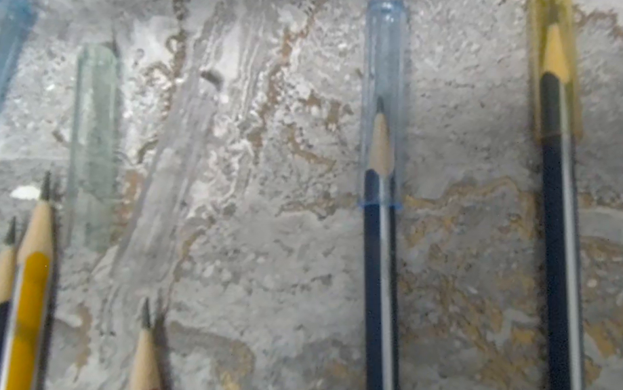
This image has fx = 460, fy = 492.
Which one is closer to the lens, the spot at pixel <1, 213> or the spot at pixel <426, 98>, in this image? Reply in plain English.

Closer: the spot at pixel <426, 98>

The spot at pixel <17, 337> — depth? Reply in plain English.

Roughly 11.7 cm from the viewpoint.

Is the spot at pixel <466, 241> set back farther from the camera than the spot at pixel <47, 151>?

no

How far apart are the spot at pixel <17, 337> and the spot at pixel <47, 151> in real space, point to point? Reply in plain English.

~4.3 cm

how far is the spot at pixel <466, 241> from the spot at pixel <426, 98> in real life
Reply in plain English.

Somewhere around 3.3 cm.

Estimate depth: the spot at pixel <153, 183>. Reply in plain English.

Roughly 12.1 cm from the viewpoint.

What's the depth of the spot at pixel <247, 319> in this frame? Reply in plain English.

I'd estimate 10.9 cm.

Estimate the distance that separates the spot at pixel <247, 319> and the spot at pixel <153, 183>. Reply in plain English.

I get 4.0 cm.

